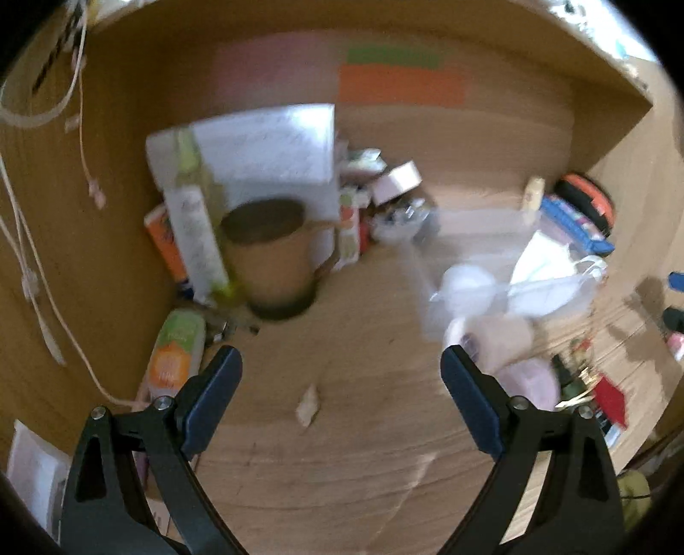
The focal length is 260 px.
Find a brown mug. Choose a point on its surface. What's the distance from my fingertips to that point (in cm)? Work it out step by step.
Where the fingertips would meet: at (341, 344), depth ≈ 13.1 cm
Brown mug: at (269, 235), depth ≈ 23.0 cm
Ahead = object depth − fingertip depth = 23.0 − 13.1 = 9.9 cm
Right of the fingertips ≈ -6.5 cm
Down from the fingertips ≈ -7.1 cm
Straight-line distance = √(ahead² + right² + down²) = √(9.9² + (-6.5)² + (-7.1)²) = 13.8 cm
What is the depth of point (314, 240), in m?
0.304
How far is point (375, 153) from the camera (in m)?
0.323
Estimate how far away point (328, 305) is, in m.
0.311
